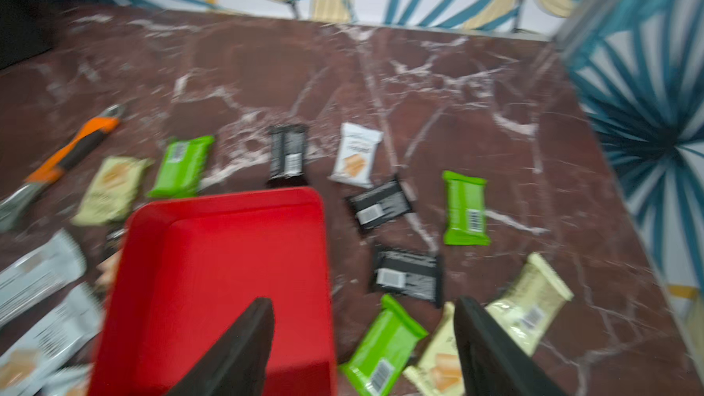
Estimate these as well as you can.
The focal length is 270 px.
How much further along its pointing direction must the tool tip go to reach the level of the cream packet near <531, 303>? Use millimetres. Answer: 131 mm.
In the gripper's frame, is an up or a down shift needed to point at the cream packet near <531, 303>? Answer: Down.
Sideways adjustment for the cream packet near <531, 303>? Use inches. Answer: Right by 7.2 in.
